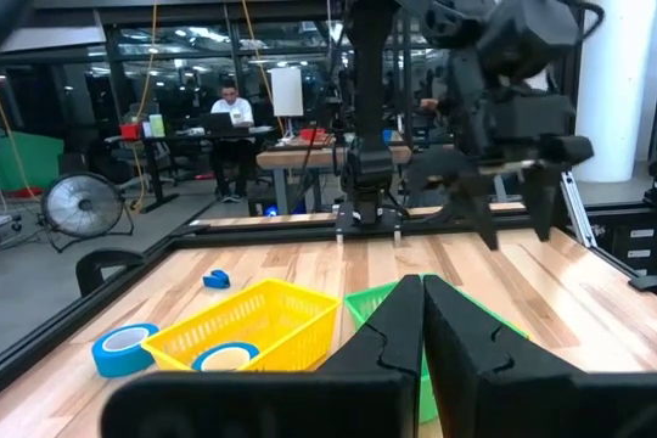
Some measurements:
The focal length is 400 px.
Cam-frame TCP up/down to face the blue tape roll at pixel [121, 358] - Down.
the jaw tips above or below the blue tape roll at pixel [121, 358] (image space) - Above.
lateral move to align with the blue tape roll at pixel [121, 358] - Left 0.27m.
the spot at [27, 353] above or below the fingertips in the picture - Below.
